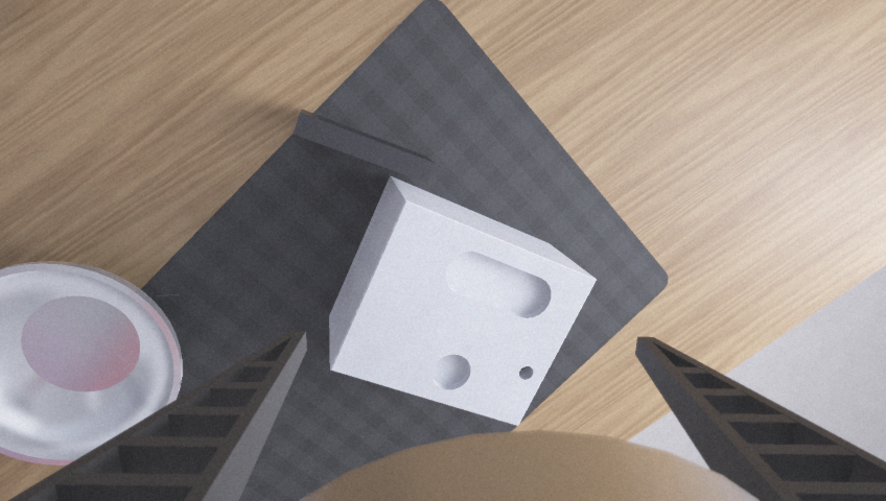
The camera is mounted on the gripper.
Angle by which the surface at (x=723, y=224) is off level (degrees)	0
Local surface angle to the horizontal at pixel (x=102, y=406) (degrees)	32
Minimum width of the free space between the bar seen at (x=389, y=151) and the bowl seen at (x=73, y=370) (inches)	3.7
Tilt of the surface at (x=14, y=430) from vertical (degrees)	29
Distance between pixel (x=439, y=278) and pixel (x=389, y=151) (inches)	2.4
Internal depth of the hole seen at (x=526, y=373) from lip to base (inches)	0.3
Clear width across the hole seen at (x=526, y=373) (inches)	0.3
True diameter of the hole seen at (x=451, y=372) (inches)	0.7
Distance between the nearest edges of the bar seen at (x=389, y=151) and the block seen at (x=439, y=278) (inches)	0.2
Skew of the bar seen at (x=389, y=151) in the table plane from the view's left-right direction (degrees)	22
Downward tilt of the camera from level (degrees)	69
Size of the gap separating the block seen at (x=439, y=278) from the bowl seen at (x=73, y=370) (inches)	2.6
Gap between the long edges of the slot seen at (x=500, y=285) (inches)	0.8
